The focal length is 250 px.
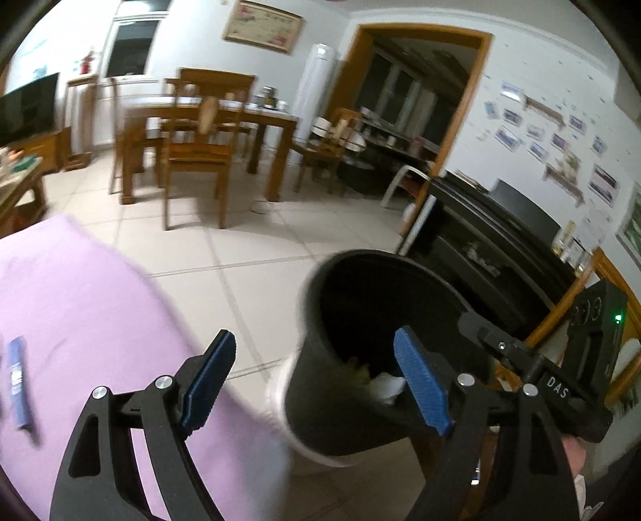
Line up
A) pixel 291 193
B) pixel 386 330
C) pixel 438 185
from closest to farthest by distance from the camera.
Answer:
pixel 386 330 → pixel 438 185 → pixel 291 193

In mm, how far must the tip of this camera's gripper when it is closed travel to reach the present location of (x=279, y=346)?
983

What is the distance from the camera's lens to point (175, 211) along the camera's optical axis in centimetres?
157.3

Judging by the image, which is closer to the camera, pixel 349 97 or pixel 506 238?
pixel 506 238

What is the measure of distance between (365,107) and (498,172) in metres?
3.08

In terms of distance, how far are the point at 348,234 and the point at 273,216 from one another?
650mm

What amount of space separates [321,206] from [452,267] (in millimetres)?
1423

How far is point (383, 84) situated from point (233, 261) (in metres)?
4.35

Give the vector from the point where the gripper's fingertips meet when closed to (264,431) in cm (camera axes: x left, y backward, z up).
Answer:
(3.6, -1.6, -8.2)

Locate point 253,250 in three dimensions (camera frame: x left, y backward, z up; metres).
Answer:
(0.389, -1.515, 0.115)

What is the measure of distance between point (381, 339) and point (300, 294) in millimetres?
930

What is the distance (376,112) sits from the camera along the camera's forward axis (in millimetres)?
3884

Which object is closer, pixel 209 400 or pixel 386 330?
pixel 209 400

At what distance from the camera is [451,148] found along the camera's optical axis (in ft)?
6.13

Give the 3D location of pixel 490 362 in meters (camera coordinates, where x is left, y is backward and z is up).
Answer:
(-0.239, -0.260, -0.128)

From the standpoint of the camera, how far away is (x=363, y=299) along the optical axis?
40.5cm

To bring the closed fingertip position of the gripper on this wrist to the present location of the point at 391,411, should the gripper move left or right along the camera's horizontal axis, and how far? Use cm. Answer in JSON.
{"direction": "right", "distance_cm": 6.7}

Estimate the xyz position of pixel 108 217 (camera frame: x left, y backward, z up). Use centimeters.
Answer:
(146.7, -126.8, 35.9)

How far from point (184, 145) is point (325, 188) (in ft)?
6.14

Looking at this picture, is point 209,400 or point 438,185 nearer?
point 209,400

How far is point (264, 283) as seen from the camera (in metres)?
1.32

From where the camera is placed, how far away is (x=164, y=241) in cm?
130.3

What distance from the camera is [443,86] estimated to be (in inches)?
136.09

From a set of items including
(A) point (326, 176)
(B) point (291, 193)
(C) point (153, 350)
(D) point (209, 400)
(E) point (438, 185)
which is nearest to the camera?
(D) point (209, 400)

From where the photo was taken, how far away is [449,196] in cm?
149.3

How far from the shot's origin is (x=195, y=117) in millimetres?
1098

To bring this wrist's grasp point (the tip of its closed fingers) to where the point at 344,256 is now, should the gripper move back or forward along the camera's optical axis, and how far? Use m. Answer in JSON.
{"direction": "forward", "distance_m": 0.207}
